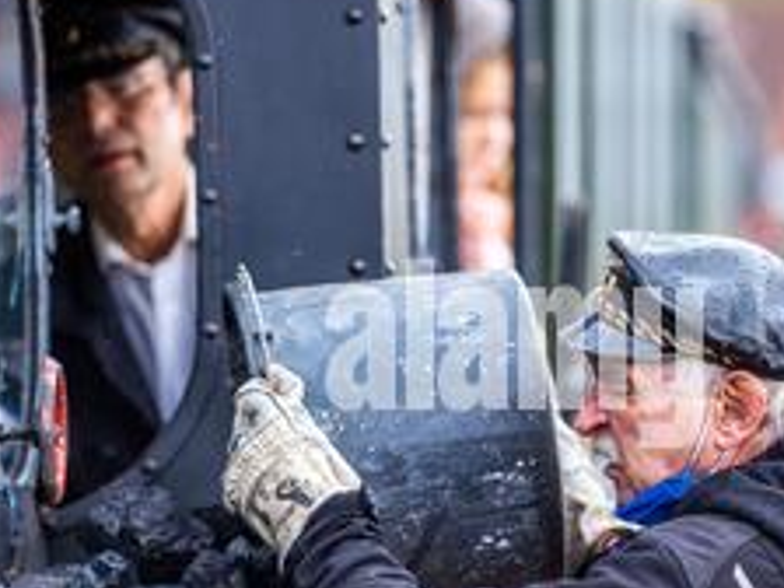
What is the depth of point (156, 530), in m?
3.83
